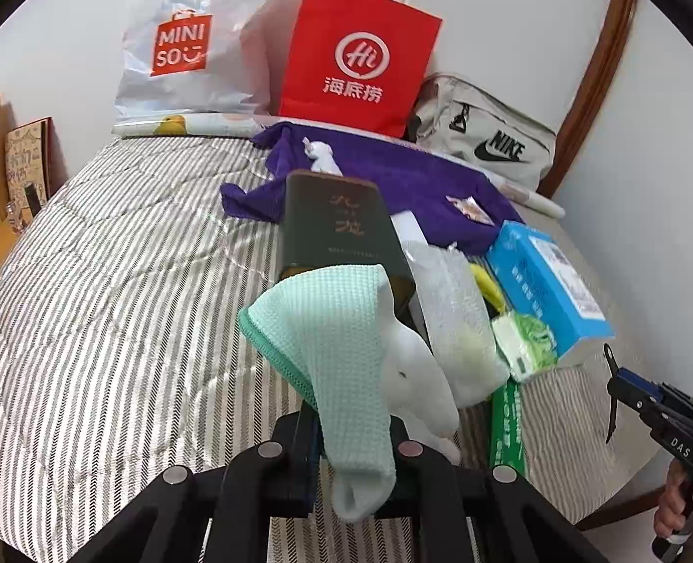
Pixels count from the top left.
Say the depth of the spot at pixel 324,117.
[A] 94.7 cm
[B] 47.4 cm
B
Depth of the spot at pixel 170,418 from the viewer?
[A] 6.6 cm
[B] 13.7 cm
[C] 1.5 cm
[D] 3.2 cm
B
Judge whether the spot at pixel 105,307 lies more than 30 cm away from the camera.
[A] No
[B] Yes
A
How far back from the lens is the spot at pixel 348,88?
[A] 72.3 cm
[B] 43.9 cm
B
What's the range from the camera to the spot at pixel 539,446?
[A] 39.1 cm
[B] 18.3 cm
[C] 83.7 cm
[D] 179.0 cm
B
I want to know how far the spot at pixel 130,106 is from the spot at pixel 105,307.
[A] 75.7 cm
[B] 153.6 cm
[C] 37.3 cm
C
